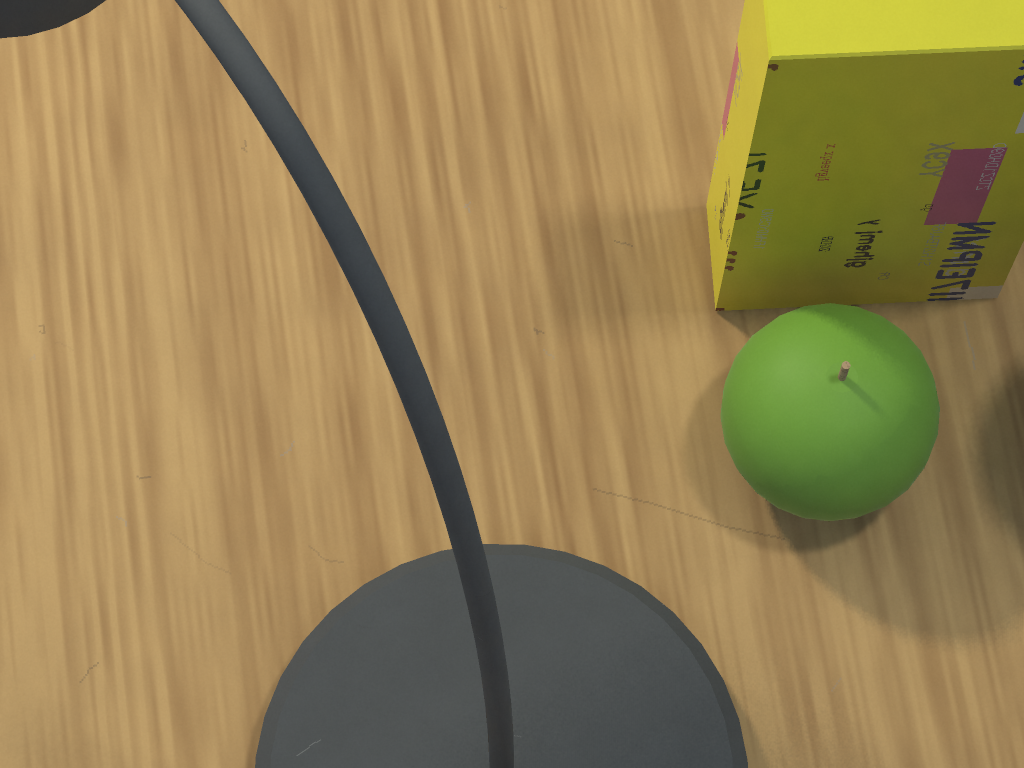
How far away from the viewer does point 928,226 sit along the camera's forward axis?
0.853 metres

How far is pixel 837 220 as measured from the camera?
2.773 feet

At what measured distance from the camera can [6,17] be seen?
0.679 metres

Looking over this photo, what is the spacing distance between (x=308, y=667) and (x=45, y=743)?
3.34 inches

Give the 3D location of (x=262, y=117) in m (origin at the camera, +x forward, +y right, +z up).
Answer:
(0.575, -0.051, 0.054)

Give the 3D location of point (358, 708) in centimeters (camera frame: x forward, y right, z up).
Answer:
(84.5, -4.6, -9.7)

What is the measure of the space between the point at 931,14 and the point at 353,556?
258 mm

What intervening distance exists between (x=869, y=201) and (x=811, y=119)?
6.3 centimetres

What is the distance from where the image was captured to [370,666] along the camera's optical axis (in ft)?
2.786

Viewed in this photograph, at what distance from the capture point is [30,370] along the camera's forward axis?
2.953ft

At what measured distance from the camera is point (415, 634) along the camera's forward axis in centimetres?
85.3

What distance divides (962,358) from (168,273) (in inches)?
10.14

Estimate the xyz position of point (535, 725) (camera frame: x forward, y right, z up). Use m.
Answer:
(0.843, 0.007, -0.102)

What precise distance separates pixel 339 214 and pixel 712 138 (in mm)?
368

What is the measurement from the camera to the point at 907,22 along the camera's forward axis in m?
0.746

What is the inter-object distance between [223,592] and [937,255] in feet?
0.805

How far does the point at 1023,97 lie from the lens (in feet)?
2.534

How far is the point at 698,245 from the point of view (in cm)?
91.8

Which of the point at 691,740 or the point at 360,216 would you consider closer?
the point at 691,740
